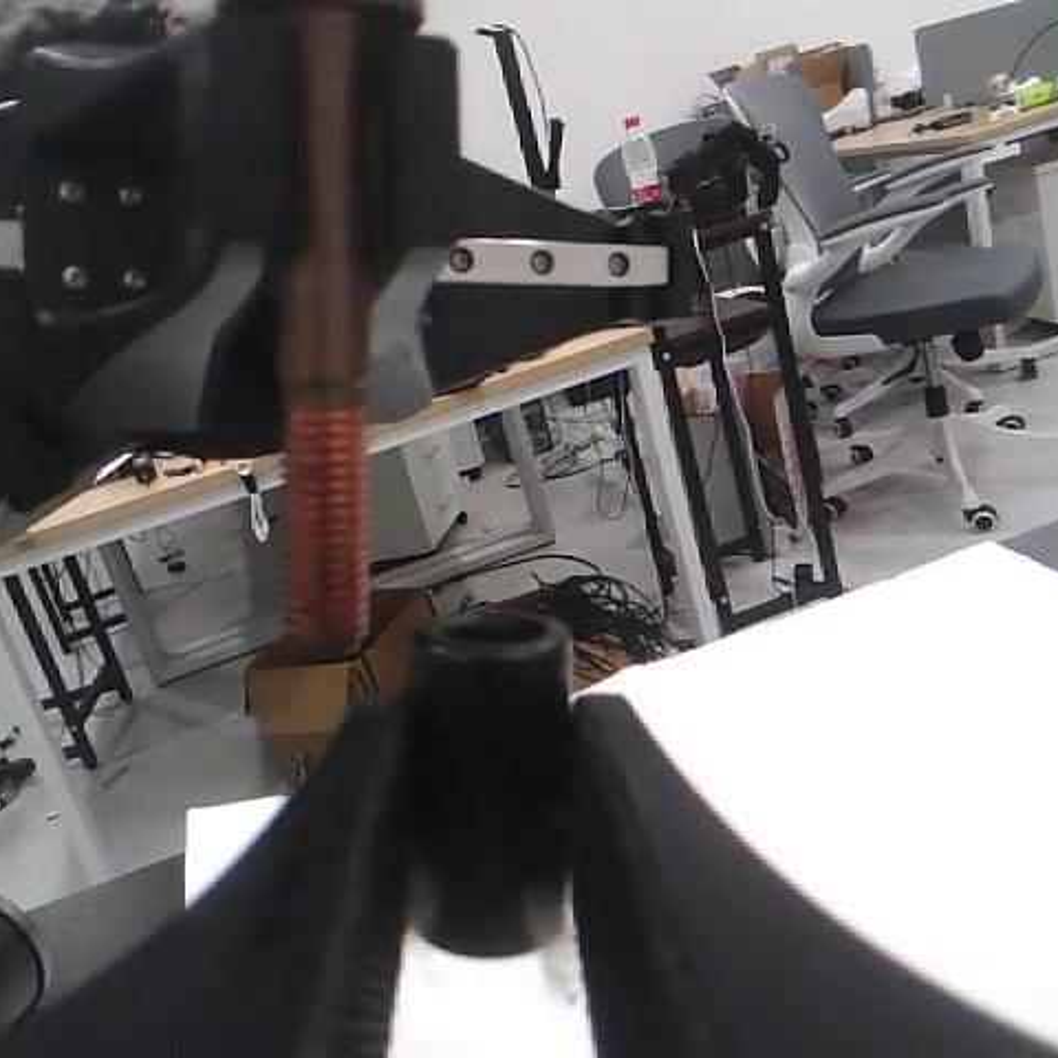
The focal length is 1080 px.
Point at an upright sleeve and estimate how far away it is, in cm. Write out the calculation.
Location: (486, 759)
Edges: (487, 611), (487, 957)
Apparent size = 957 − 611 = 346 px
Real size ≈ 3.5 cm
Depth = focal length × real size ÷ apparent size = 1080 × 3.5 ÷ 346 = 10.9 cm
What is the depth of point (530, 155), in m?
2.081
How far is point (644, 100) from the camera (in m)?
4.643
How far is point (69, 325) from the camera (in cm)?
16.1
